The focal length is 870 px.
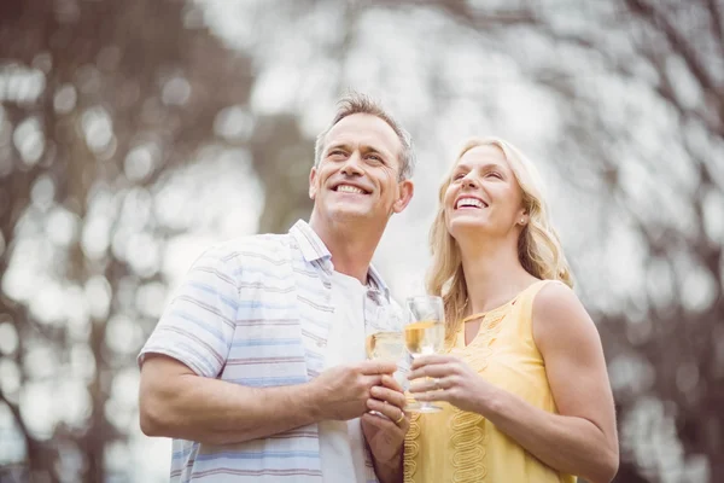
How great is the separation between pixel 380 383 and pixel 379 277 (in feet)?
2.51

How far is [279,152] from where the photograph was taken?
8.54 meters

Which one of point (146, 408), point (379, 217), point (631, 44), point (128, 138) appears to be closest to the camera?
point (146, 408)

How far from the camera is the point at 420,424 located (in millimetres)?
2428

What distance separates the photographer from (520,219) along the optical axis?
2686 millimetres

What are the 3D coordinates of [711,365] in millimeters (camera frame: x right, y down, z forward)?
(2268, 803, 5668)

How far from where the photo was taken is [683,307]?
18.8 ft

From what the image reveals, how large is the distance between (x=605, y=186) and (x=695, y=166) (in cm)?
93

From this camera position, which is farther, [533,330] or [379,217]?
[379,217]

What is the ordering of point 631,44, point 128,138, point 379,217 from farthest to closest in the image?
point 128,138
point 631,44
point 379,217

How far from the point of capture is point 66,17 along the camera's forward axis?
7711 millimetres

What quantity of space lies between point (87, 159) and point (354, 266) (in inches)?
213

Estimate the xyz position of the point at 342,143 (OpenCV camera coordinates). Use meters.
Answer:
(-0.07, -0.33, 2.93)

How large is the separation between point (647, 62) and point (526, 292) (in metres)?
4.47

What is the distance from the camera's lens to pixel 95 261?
7379 millimetres

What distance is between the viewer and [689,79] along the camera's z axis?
19.7 ft

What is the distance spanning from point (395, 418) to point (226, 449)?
0.46 m

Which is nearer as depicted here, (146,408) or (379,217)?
(146,408)

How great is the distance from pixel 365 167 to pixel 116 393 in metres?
4.93

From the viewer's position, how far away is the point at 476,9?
306 inches

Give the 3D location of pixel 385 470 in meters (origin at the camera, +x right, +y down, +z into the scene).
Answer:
(0.07, 0.64, 2.46)

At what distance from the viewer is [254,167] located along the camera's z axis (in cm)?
849

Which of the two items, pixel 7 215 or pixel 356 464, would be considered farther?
pixel 7 215
